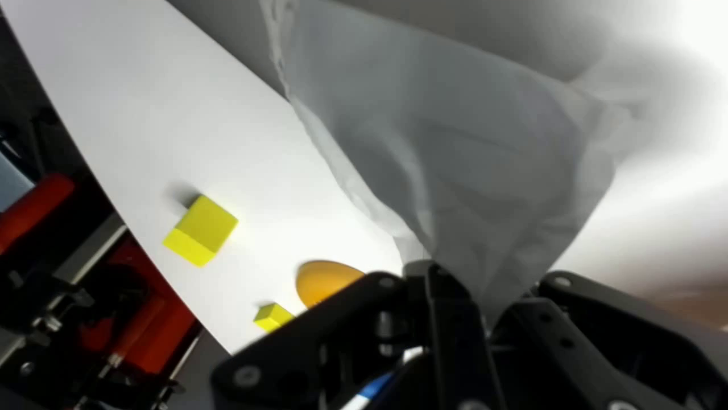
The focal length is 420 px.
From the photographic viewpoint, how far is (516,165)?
125 mm

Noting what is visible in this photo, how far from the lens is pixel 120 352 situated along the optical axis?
19.06 inches

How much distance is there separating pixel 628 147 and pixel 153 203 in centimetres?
28.9

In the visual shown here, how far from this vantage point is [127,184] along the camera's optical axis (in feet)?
0.955

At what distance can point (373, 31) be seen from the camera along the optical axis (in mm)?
146

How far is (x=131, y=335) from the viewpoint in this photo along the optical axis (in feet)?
1.633

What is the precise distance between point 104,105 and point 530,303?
24.3 cm

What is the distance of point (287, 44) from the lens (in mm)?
161

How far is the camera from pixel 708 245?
0.163 m

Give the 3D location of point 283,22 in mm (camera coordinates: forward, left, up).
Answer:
(158, 32, 70)

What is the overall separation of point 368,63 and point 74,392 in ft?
1.618

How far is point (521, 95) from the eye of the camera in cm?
12.8

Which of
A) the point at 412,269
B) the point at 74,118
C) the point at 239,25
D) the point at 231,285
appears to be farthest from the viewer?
the point at 231,285

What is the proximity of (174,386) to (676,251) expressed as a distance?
0.479 meters

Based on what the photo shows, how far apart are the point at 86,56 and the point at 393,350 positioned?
0.210m

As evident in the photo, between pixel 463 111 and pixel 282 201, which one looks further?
pixel 282 201

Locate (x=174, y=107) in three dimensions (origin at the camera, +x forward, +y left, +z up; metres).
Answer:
(0.218, 0.101, 0.052)

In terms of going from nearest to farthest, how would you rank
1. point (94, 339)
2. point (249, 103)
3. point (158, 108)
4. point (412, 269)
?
point (412, 269) < point (249, 103) < point (158, 108) < point (94, 339)

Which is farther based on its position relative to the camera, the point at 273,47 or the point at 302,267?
the point at 302,267

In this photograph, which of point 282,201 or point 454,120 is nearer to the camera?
point 454,120

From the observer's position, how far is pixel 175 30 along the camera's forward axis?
0.596 ft

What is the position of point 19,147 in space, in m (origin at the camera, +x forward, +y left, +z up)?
(1.707, 1.421, 0.243)

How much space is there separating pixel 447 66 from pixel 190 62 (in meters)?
0.123
